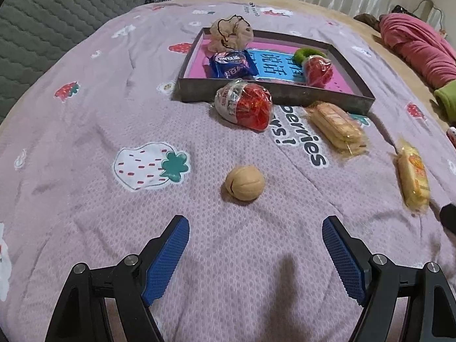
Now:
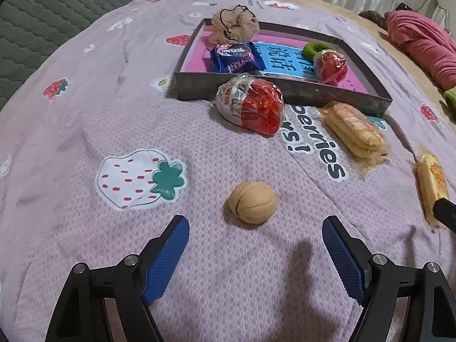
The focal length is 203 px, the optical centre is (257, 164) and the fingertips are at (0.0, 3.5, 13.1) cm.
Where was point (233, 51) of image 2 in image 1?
[230, 58]
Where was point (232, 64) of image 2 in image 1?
[228, 70]
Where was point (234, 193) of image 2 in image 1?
[229, 175]
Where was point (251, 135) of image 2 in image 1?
[244, 131]
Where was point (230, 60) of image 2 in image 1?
[226, 67]
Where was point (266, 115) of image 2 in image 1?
[257, 113]
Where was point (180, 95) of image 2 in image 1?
[184, 98]
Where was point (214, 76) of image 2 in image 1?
[213, 82]
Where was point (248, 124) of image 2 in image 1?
[242, 121]
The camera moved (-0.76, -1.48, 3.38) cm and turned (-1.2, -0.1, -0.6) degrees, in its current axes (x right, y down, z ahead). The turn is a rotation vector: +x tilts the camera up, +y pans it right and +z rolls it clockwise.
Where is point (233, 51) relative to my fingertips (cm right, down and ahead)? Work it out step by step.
In image 1: (230, 58)
Lens distortion: too large to triangulate
Depth by eye ≈ 24.9 cm
Right of the camera ≈ -3.3 cm
Down from the camera ≈ -15.7 cm
Offset = (right, down, depth) - fingertips = (-3.3, -15.7, 24.9) - (0.0, 3.5, 13.1) = (-3.3, -19.2, 11.8) cm
Between the fingers? no
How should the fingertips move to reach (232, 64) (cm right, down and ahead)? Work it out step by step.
In image 1: (228, 70)
Lens distortion: too large to triangulate
Depth by eye ≈ 24.2 cm
Right of the camera ≈ -3.4 cm
Down from the camera ≈ -13.1 cm
Offset = (right, down, depth) - fingertips = (-3.4, -13.1, 24.2) - (0.0, 3.5, 13.1) = (-3.4, -16.6, 11.1) cm
Between the fingers? no
